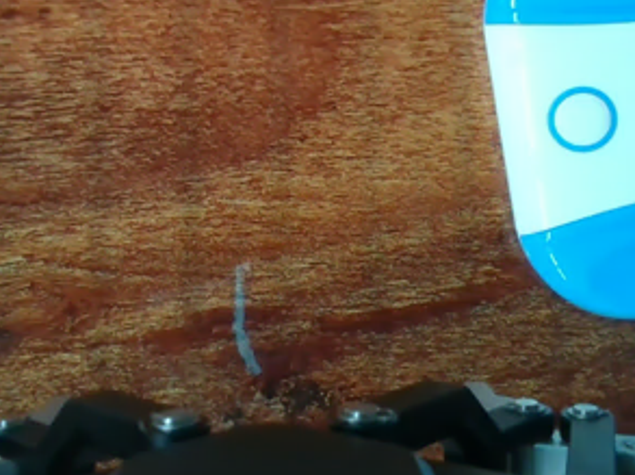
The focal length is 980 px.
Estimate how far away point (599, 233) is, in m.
0.399
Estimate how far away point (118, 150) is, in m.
0.425
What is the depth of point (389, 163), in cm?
42.8
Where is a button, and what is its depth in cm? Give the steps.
Pixel: (579, 111)
Opposite edges: (549, 119), (616, 119)
Apparent size = 616 − 549 = 67 px
True size ≈ 2.7 cm
Distance = focal length × true size / apparent size = 980 × 2.7 / 67 = 39.5 cm
